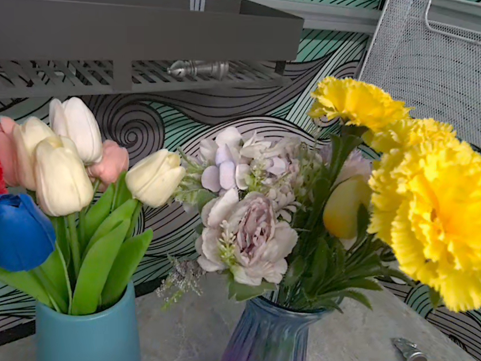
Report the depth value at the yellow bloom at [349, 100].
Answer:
approximately 261 millimetres
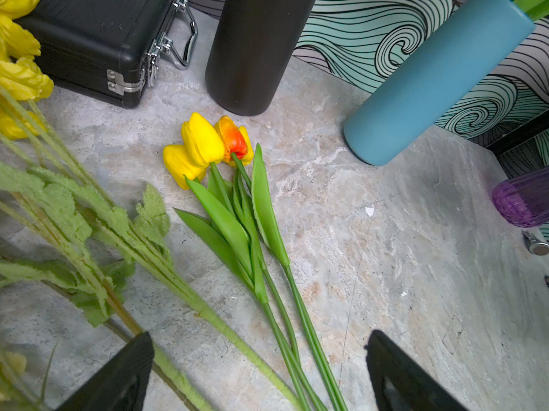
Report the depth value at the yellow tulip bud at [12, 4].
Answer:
approximately 176 millimetres
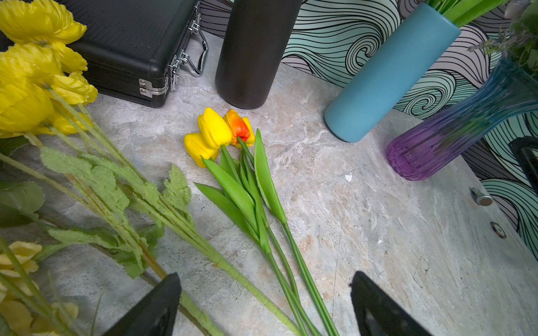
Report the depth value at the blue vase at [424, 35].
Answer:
approximately 268 millimetres
